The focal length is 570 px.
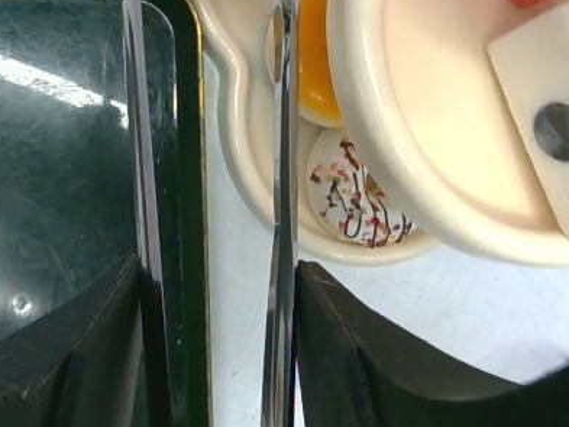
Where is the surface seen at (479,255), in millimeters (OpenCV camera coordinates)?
(60, 13, 183)

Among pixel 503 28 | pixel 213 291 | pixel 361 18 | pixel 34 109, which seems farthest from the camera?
pixel 213 291

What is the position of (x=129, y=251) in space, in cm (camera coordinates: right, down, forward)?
(-7.9, 1.9, 28.4)

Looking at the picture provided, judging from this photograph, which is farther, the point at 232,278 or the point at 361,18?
the point at 232,278

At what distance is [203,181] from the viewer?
273 mm

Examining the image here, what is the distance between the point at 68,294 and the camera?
10.92 inches

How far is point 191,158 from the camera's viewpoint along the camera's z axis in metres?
0.28

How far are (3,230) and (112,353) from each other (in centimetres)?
21.2

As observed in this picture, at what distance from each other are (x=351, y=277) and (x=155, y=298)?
0.754 feet

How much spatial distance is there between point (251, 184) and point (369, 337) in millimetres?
202

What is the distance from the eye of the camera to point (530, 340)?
1.237 feet

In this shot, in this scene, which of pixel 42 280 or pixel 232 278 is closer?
pixel 42 280

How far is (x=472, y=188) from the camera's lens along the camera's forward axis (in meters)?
0.17

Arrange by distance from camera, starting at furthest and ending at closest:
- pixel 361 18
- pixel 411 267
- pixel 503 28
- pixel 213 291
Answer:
pixel 411 267
pixel 213 291
pixel 503 28
pixel 361 18

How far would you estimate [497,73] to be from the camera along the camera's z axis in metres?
0.17

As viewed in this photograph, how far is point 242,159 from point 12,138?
0.366ft

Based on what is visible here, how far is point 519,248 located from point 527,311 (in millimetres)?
219

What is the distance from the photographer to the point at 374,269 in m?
0.33

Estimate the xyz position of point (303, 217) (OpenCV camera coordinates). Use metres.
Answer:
(0.009, 0.002, 0.301)

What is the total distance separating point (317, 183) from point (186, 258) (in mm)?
77

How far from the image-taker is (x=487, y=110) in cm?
17.9

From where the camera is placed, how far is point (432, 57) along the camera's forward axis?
170mm

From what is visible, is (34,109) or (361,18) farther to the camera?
(34,109)
